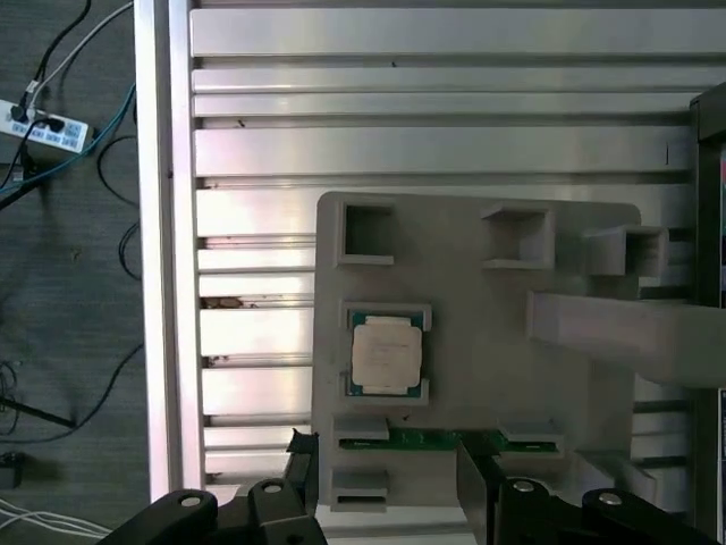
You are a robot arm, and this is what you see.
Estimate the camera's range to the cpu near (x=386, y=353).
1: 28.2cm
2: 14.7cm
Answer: 1: 28.2cm
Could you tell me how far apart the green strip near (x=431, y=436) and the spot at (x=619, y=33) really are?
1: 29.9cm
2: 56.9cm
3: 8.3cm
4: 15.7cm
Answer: 1: 29.9cm
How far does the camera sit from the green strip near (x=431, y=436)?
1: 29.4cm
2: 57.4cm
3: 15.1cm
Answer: 1: 29.4cm
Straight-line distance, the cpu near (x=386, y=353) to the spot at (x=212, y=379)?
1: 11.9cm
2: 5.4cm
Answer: 1: 11.9cm
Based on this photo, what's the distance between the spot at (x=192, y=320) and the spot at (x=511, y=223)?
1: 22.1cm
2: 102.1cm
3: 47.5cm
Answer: 1: 22.1cm
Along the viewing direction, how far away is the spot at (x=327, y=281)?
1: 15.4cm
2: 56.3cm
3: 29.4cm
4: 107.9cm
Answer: 3: 29.4cm
